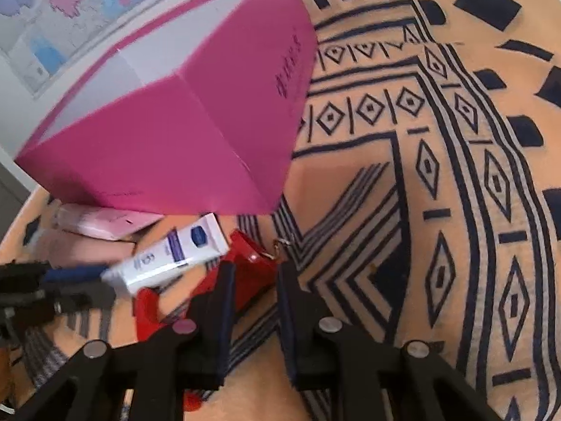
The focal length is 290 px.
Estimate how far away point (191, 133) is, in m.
0.136
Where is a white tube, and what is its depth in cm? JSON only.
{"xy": [171, 260], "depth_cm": 17.4}
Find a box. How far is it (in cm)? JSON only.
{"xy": [190, 127], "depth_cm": 13.4}
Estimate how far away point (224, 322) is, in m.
0.081
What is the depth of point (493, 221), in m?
0.109
